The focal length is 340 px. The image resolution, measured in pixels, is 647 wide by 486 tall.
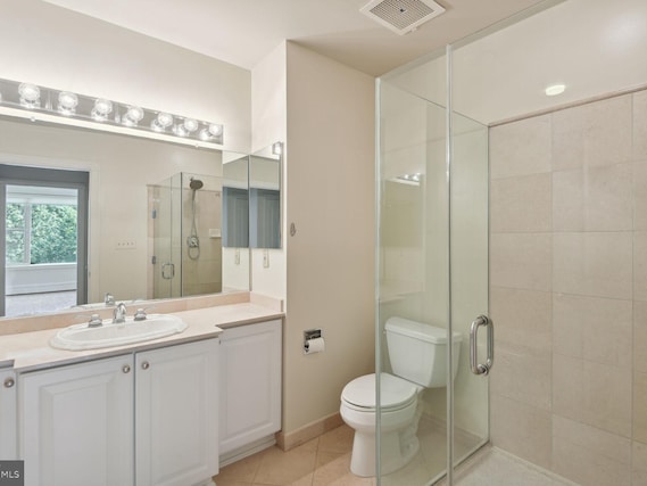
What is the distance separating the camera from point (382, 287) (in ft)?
5.92

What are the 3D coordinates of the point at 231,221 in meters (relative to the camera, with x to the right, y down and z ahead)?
(-0.67, -0.15, 2.41)

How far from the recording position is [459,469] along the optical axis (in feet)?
5.69

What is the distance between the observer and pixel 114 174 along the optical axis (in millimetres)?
1963

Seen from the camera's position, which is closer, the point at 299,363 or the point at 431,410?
the point at 431,410

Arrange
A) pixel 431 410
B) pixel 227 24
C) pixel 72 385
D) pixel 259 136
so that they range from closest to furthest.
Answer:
pixel 72 385 < pixel 431 410 < pixel 227 24 < pixel 259 136

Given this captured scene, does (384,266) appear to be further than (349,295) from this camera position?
No

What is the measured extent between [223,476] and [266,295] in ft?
3.49

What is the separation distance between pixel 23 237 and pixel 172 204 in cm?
78

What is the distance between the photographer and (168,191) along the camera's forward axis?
85.3 inches

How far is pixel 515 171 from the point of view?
6.07ft

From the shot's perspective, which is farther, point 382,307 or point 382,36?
point 382,36

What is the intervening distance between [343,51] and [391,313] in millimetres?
1802

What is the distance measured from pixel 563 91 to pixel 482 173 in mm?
499

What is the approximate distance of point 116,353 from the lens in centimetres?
145

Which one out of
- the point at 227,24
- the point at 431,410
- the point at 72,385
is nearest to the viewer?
the point at 72,385

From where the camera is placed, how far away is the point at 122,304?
183cm

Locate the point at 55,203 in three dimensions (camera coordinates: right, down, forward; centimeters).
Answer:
(-148, -22, 181)

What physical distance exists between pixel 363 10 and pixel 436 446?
2270mm

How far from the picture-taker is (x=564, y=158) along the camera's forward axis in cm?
169

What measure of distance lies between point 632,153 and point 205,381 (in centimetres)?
221

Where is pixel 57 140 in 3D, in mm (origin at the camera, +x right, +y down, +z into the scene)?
(-1456, -559, 1790)

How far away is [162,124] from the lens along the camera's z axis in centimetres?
214
